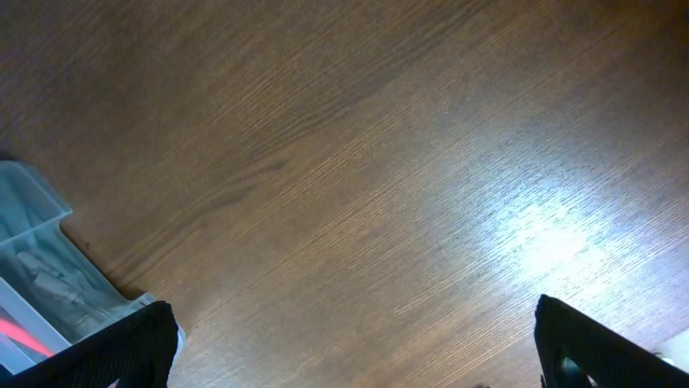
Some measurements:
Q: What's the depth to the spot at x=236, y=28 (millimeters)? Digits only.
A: 297
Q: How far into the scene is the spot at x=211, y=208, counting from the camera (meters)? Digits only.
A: 0.333
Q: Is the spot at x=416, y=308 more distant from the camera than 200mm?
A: yes
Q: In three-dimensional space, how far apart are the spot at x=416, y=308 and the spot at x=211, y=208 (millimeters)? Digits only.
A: 226
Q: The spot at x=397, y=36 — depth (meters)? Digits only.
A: 0.296
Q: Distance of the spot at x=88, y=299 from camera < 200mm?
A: no
